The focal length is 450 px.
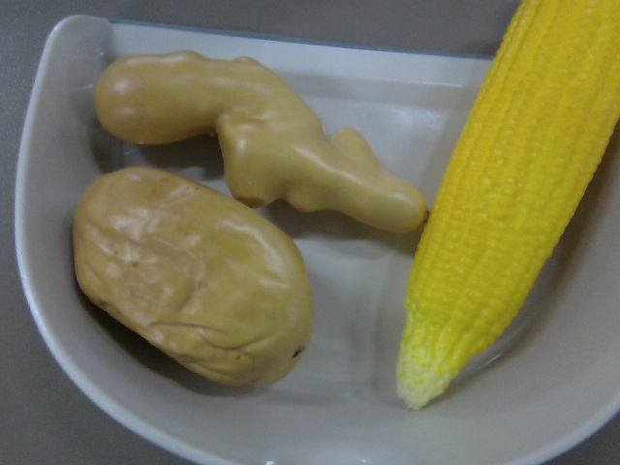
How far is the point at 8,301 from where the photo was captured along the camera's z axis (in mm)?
182

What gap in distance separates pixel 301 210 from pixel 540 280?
10.5cm

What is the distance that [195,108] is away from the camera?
0.543 ft

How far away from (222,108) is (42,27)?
4.05 inches

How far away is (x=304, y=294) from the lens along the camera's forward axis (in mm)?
142

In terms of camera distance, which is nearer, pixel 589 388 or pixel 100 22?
pixel 589 388

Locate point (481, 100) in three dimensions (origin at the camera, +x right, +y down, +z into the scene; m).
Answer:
(0.066, -0.052, 0.174)

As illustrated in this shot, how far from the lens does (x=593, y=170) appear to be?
6.45 inches

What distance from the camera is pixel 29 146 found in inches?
5.99

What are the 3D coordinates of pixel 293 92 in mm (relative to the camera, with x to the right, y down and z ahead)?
(-7, -55, 174)

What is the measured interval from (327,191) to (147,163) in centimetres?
8.1

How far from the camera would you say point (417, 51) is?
0.208m

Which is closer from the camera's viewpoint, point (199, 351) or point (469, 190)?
point (199, 351)

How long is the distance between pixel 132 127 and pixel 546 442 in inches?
6.77

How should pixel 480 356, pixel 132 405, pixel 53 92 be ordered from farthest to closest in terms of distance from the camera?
pixel 480 356
pixel 53 92
pixel 132 405

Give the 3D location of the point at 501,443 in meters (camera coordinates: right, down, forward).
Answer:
(0.060, 0.066, 0.142)

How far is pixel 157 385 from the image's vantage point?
14.2 cm

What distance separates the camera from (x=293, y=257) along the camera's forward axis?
0.142m

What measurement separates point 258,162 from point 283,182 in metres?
0.012

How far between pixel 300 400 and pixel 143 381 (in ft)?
0.221

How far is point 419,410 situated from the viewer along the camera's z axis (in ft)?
0.584

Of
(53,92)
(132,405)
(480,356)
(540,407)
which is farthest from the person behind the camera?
(480,356)

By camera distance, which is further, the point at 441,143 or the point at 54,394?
the point at 441,143
